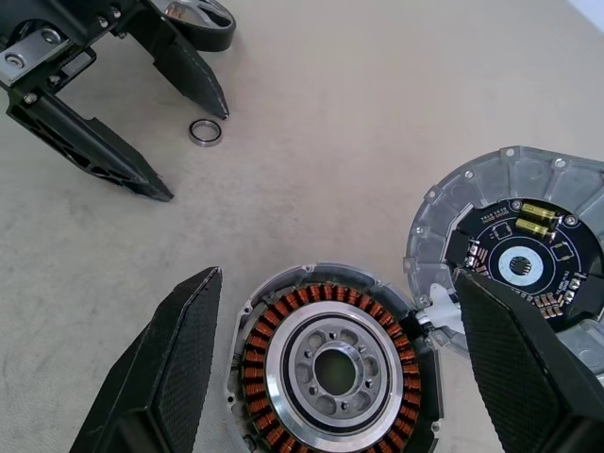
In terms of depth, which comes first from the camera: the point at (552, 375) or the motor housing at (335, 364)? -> the point at (552, 375)
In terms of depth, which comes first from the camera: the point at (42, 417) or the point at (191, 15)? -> the point at (42, 417)
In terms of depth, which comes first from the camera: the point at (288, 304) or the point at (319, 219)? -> the point at (288, 304)
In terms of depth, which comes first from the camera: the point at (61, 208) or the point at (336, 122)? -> the point at (61, 208)
